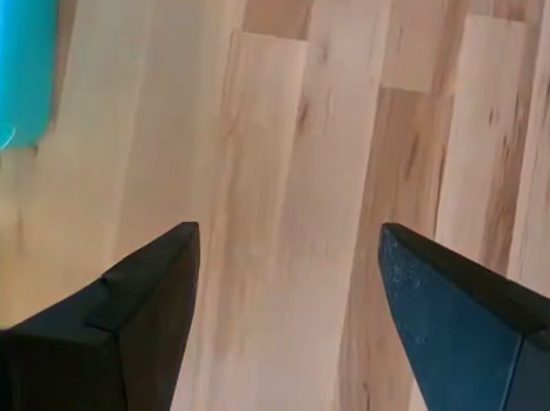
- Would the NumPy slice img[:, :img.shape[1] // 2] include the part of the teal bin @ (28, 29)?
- yes
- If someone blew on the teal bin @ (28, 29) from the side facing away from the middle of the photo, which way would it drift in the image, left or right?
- right
